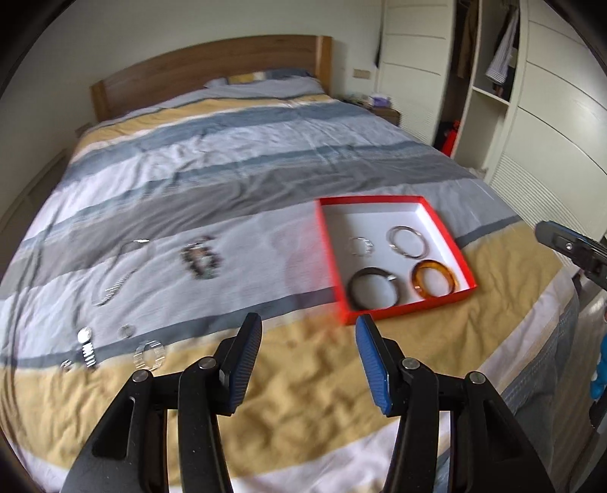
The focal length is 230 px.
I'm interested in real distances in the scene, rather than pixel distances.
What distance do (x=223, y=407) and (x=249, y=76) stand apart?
1796 millimetres

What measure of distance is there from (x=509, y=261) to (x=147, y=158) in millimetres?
1063

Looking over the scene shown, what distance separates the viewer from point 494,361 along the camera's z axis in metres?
0.217

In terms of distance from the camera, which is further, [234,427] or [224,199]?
[224,199]

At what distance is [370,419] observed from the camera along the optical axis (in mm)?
196

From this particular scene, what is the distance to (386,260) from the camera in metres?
0.344

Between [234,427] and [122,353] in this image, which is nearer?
[234,427]

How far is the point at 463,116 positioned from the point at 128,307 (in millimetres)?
1816

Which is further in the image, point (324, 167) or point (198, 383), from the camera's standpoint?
point (324, 167)

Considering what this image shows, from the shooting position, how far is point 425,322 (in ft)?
0.901

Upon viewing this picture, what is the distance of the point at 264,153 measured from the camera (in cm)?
59.5

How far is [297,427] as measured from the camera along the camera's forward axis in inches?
7.49

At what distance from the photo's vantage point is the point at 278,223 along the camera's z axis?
0.392m

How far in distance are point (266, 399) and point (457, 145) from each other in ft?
5.658

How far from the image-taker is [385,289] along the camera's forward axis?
31.1 centimetres

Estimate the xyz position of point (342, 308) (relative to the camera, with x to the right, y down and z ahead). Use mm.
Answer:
(40, 59, 266)

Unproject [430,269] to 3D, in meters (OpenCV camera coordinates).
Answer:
(0.193, 0.017, 0.335)

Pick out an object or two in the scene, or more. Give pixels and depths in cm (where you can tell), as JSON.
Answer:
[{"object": "striped duvet", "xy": [235, 159], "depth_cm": 57.3}, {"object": "wooden headboard", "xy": [213, 65]}]
